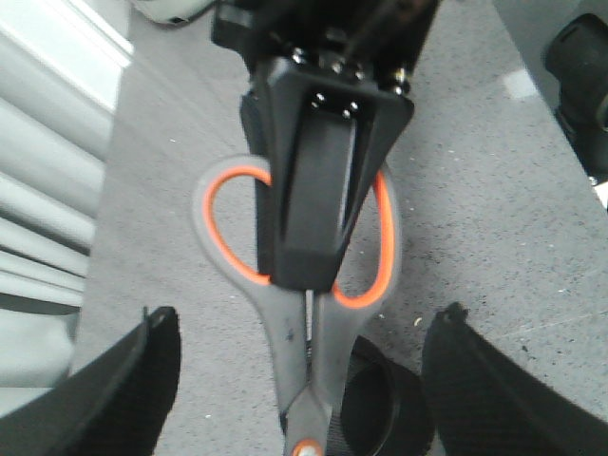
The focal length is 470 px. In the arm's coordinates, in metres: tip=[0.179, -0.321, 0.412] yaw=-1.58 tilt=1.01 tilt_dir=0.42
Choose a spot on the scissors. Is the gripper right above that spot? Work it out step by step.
Scissors: pixel (309, 380)
Spot straight below the gripper: (519, 436)
Gap right in the picture ≈ -0.029 m
Gap up in the picture ≈ 0.002 m
Picture right, in the arm's axes = (cos(yaw), sin(yaw)) = (cos(-1.58), sin(-1.58)) = (-0.009, -1.000)
Picture up, in the arm's axes = (-sin(yaw), cos(yaw)) = (1.000, -0.009)
Move = gap right × picture right + gap up × picture up = -0.029 × (-0.009, -1.000) + 0.002 × (1.000, -0.009) = (0.002, 0.029) m
Goal = tip + move = (0.179, -0.321) + (0.002, 0.029) = (0.181, -0.292) m
Length of the move = √(0.002² + 0.029²) = 0.029 m
Lined up (within 0.02 m)? 0.029 ≥ 0.02, so no
